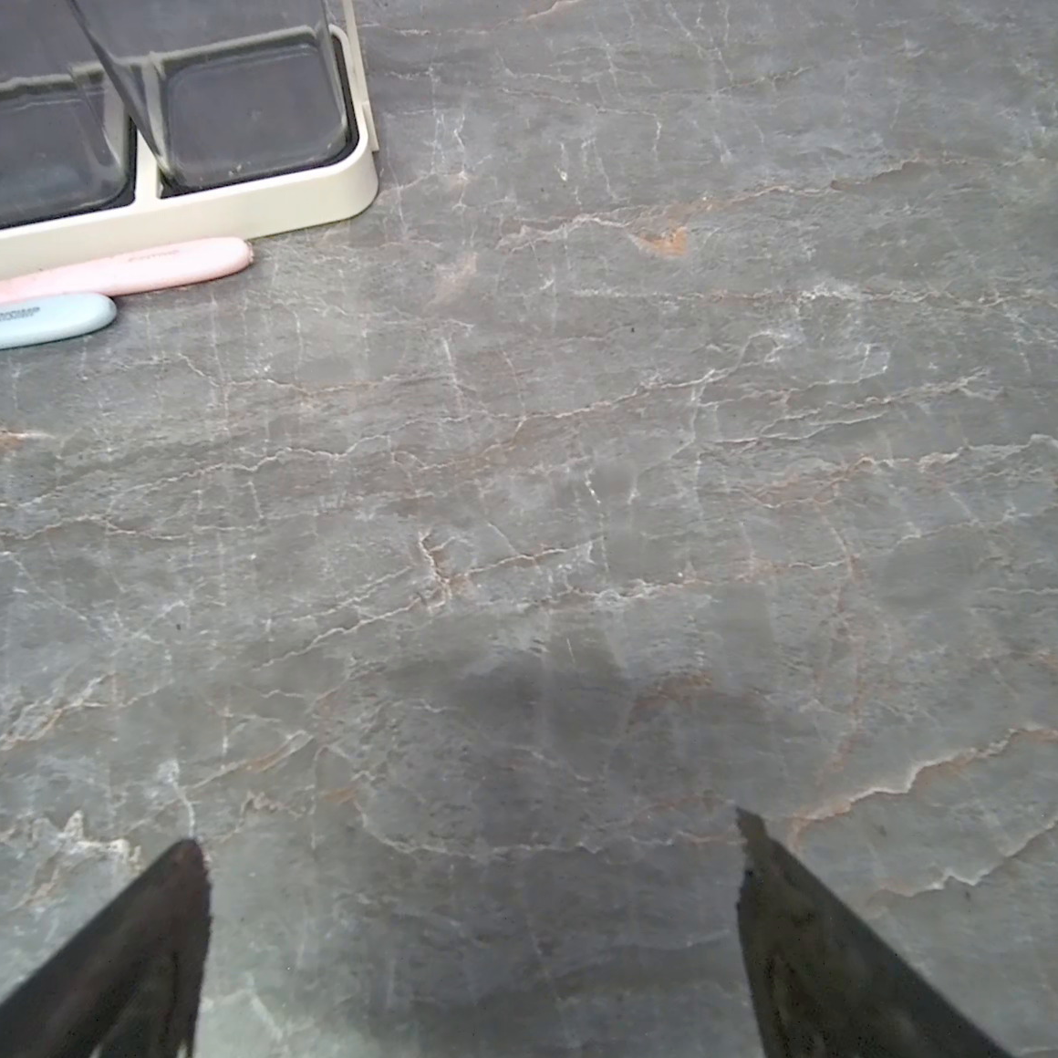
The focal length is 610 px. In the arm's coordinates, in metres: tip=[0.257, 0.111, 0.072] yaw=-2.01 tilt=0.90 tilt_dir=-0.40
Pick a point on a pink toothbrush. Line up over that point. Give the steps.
Pink toothbrush: pixel (120, 279)
Spot straight below the gripper: (482, 865)
Gap right in the image ≈ -0.126 m
Gap up in the image ≈ 0.169 m
Image right, in the arm's axes = (cos(yaw), sin(yaw)) = (cos(-2.01), sin(-2.01)) = (-0.425, -0.905)
Image up, in the arm's axes = (-sin(yaw), cos(yaw)) = (0.905, -0.425)
Move = gap right · image right + gap up · image up = -0.126 · (-0.425, -0.905) + 0.169 · (0.905, -0.425) = (0.206, 0.042) m
New position = tip + move = (0.257, 0.111) + (0.206, 0.042) = (0.463, 0.153) m
Distance to move = √(0.206² + 0.042²) = 0.210 m
Lined up already (within 0.02 m)? 0.210 ≥ 0.02, so no
